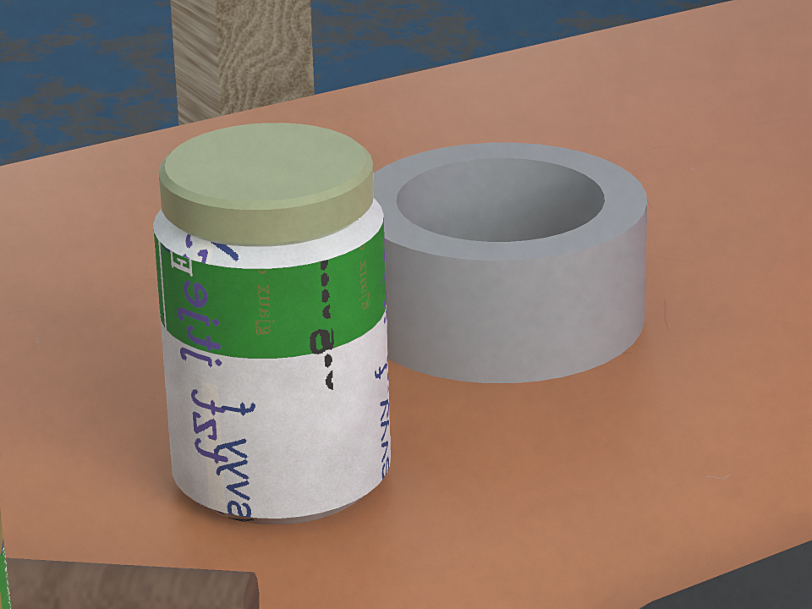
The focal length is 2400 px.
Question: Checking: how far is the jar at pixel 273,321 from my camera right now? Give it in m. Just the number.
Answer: 0.728

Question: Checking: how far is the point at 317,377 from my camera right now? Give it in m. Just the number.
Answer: 0.740

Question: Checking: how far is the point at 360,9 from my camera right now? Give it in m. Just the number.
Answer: 3.166

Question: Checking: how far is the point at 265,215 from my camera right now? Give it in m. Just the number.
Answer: 0.715

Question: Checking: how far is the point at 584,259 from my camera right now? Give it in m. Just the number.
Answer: 0.835

